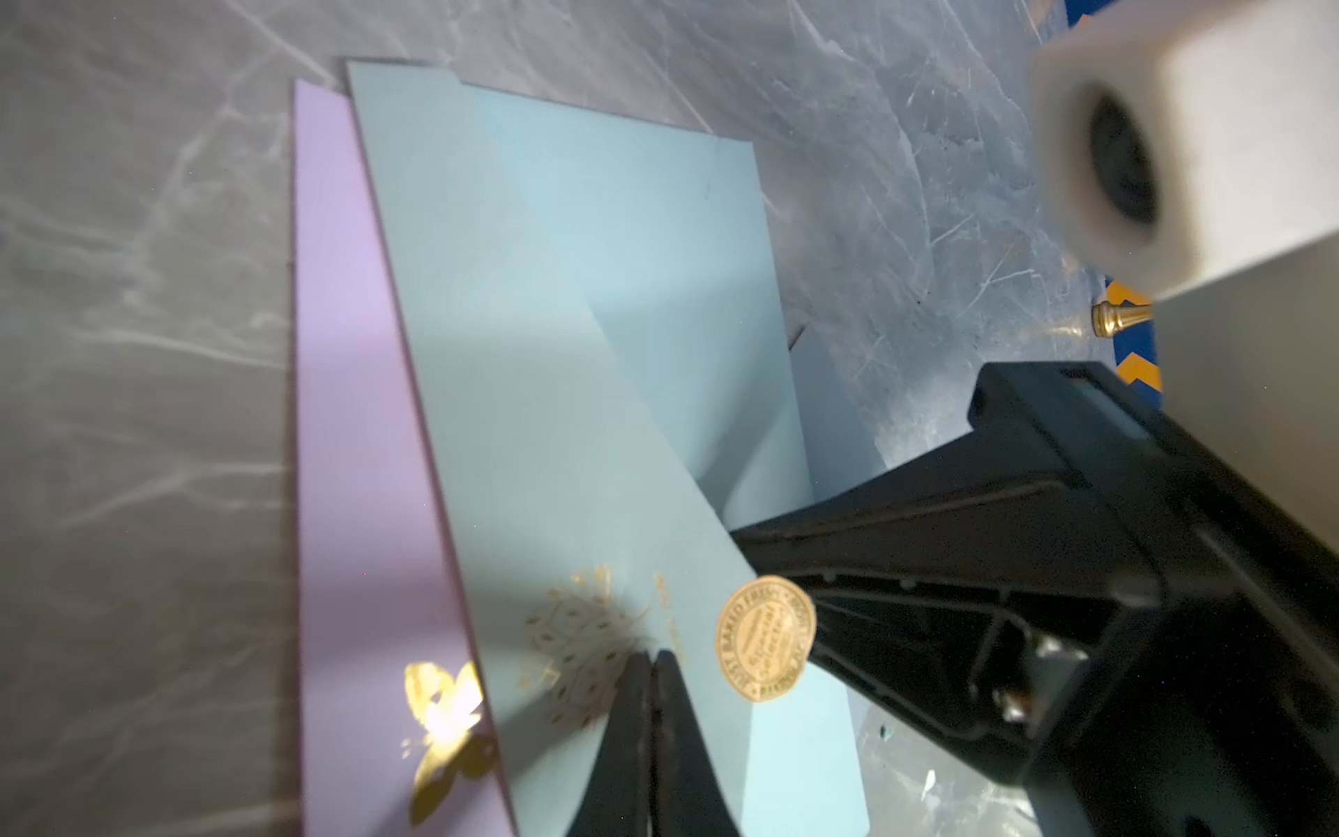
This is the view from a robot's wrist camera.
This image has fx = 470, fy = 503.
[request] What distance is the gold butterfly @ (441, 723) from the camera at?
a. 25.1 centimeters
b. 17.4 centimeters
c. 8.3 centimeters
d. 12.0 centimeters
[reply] c
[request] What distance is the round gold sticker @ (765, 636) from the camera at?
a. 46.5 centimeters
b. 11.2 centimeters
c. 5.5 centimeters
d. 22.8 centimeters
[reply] b
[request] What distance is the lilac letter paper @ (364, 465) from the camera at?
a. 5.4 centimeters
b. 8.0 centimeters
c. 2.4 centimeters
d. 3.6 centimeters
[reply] b
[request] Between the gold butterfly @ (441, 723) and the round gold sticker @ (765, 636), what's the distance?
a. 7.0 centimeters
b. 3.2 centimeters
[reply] a
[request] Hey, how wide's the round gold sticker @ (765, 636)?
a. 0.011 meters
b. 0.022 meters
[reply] b
